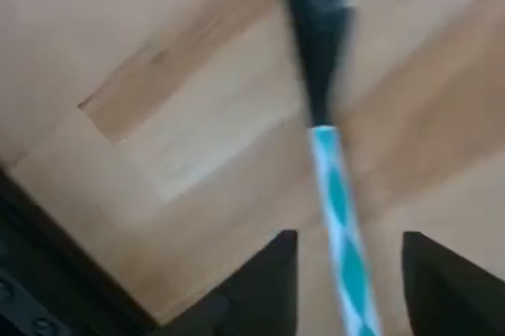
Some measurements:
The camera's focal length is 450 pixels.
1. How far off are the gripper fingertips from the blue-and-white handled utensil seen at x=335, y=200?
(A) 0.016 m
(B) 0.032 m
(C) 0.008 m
(B)
